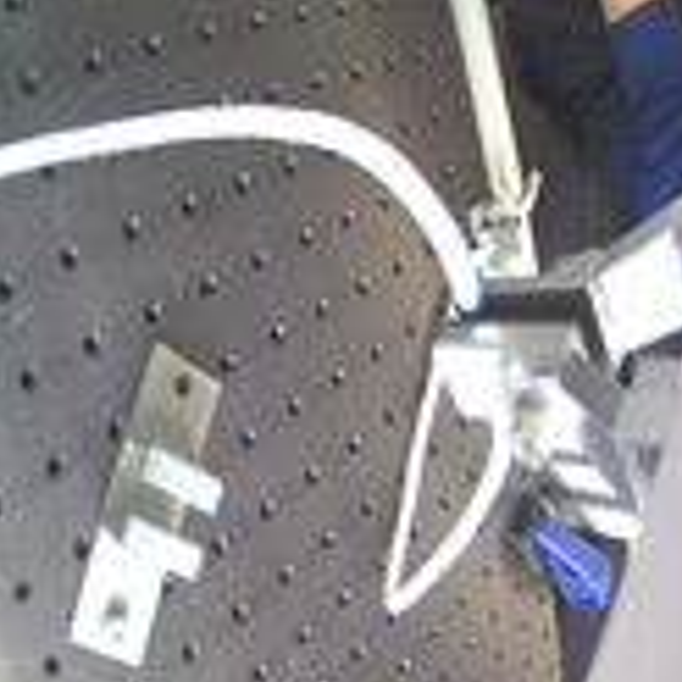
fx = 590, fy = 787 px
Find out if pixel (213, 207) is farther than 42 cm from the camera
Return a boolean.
False
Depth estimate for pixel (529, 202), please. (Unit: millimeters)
Roughly 367 mm.
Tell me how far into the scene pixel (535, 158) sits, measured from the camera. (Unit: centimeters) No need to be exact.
Roughly 60 cm.
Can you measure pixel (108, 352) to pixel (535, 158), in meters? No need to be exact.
Roughly 0.51 m.
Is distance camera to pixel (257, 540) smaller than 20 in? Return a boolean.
True
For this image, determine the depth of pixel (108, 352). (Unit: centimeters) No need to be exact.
Roughly 20 cm.
